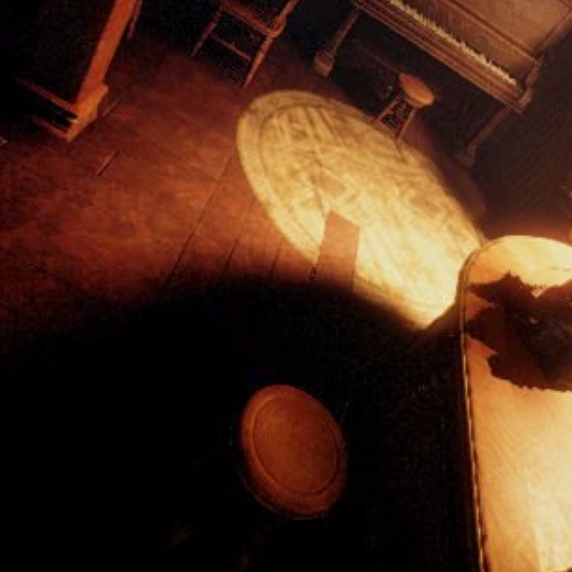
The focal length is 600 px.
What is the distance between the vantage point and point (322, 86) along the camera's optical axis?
17.3 feet

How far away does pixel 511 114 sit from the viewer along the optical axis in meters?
6.39

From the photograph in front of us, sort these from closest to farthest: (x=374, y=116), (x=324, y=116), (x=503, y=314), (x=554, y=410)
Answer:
(x=554, y=410)
(x=503, y=314)
(x=324, y=116)
(x=374, y=116)

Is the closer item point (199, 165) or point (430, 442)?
point (430, 442)

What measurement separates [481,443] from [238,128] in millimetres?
2868

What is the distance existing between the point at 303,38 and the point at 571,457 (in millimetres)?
4849

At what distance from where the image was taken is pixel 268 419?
1916mm

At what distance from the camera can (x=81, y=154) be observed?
125 inches

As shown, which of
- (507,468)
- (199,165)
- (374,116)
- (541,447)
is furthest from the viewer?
(374,116)

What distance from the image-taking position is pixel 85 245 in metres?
2.85

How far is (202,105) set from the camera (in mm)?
4075

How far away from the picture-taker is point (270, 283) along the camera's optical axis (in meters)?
3.35

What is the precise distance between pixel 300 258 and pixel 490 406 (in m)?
1.77

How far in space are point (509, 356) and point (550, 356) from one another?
7.2 inches

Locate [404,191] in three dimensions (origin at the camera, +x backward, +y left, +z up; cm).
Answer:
(-477, -97, 79)

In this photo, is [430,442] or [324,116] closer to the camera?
[430,442]

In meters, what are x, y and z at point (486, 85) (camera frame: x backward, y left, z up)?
(-5.27, -1.86, 1.88)

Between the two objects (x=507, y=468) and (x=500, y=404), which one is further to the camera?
(x=500, y=404)

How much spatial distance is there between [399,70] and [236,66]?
76.6 inches

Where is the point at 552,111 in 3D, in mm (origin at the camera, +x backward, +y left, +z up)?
(-5803, -2697, 1790)

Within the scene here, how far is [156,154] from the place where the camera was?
3505 millimetres

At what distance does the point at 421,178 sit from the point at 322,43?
70.3 inches

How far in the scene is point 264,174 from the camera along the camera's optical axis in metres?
3.92
